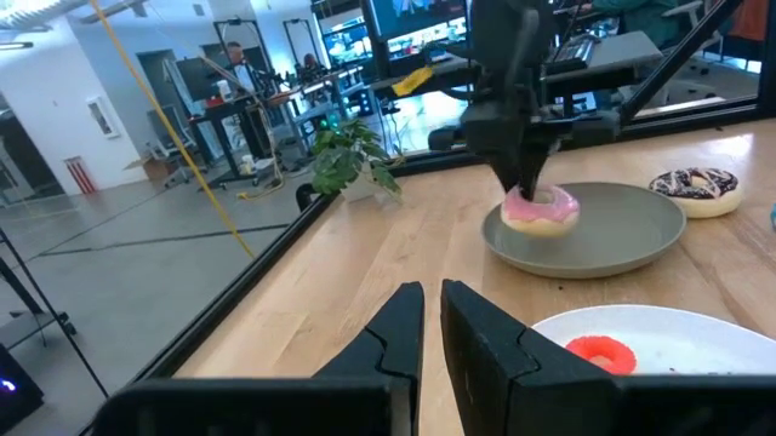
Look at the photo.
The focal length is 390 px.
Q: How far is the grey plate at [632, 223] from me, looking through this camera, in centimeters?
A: 42.6 cm
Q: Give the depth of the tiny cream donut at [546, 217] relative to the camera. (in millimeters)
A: 411 mm
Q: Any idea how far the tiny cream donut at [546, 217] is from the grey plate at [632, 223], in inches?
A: 4.0 in
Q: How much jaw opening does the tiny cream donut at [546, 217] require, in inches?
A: 2.1 in
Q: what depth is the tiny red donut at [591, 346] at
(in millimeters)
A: 275 mm
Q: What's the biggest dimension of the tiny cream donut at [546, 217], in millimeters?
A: 79 mm
